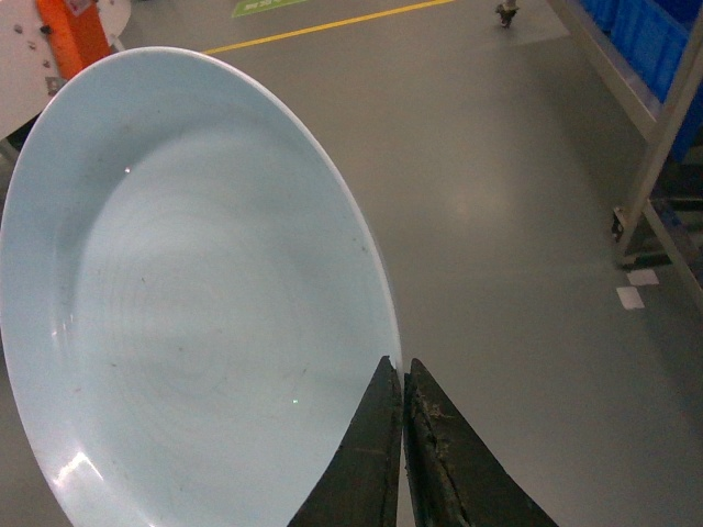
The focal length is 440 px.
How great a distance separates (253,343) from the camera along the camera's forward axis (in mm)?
138

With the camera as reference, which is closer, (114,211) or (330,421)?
(330,421)

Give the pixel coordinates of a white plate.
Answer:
(188,318)

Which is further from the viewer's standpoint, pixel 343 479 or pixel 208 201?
pixel 208 201

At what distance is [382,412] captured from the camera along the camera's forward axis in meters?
0.078

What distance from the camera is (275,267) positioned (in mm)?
130

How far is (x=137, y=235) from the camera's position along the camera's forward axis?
0.157 meters

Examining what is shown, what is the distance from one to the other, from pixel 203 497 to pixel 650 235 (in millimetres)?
1304

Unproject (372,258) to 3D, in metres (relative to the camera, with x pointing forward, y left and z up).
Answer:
(0.092, -0.003, 0.003)

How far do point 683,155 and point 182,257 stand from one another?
3.617 feet

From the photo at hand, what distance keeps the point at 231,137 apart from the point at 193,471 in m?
0.114

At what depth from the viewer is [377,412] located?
0.079 meters

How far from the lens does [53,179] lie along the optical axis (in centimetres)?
15.6

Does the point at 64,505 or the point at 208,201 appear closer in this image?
the point at 208,201

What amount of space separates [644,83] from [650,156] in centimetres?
23.5

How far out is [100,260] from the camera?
168 mm

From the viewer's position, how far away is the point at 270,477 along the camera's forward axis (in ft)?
0.453

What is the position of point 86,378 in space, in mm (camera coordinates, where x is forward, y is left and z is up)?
(179, 112, -43)
